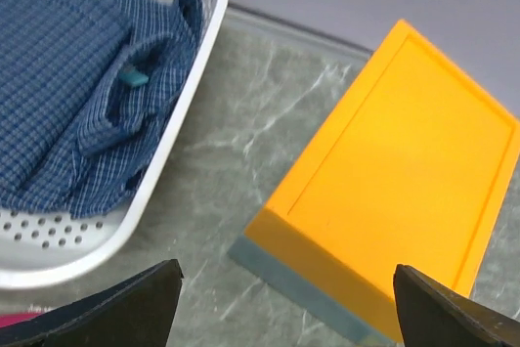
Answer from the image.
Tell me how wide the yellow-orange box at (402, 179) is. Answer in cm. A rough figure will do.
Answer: about 16 cm
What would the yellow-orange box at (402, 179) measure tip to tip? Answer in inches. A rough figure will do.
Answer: about 11 in
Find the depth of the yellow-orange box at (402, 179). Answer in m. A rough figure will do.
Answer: about 0.29 m
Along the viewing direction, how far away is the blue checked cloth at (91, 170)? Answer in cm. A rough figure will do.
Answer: about 33 cm
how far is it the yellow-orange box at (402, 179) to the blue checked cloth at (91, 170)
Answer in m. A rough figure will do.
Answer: about 0.26 m
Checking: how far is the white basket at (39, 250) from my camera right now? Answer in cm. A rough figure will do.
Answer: about 32 cm
